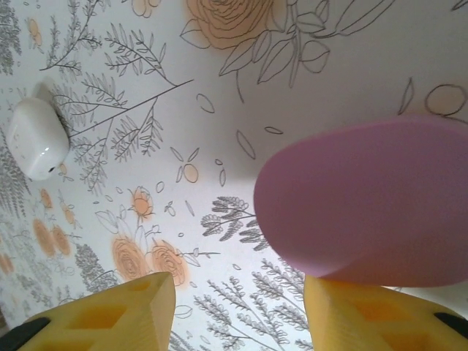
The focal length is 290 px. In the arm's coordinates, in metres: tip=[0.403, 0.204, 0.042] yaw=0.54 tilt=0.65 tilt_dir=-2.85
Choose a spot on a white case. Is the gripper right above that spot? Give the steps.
White case: at (36, 140)
Going straight down, the gripper lands at: (281, 246)
Error right in the image ~ -0.163 m
Error up in the image ~ 0.034 m
Image right, in the arm's axes = (cos(yaw), sin(yaw)) = (cos(0.54), sin(0.54)) = (0.858, 0.514)
Image up, in the arm's axes = (-sin(yaw), cos(yaw)) = (-0.514, 0.858)
Move = error right * image right + error up * image up = -0.163 * (0.858, 0.514) + 0.034 * (-0.514, 0.858) = (-0.157, -0.055) m
New position = tip + move = (0.403, 0.204) + (-0.157, -0.055) = (0.246, 0.149) m
Length of the move = sqrt((-0.157)**2 + (-0.055)**2) = 0.166 m
Lined up (within 0.02 m)? 0.166 >= 0.02, so no
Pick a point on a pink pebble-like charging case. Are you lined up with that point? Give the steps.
Pink pebble-like charging case: at (365, 205)
Going straight down, the gripper lands at: (281, 246)
Error right in the image ~ 0.035 m
Error up in the image ~ 0.035 m
Image right, in the arm's axes = (cos(yaw), sin(yaw)) = (cos(0.54), sin(0.54)) = (0.858, 0.514)
Image up, in the arm's axes = (-sin(yaw), cos(yaw)) = (-0.514, 0.858)
Move = error right * image right + error up * image up = 0.035 * (0.858, 0.514) + 0.035 * (-0.514, 0.858) = (0.012, 0.048) m
New position = tip + move = (0.403, 0.204) + (0.012, 0.048) = (0.415, 0.252) m
Length of the move = sqrt(0.012**2 + 0.048**2) = 0.049 m
Lined up (within 0.02 m)? 0.049 >= 0.02, so no
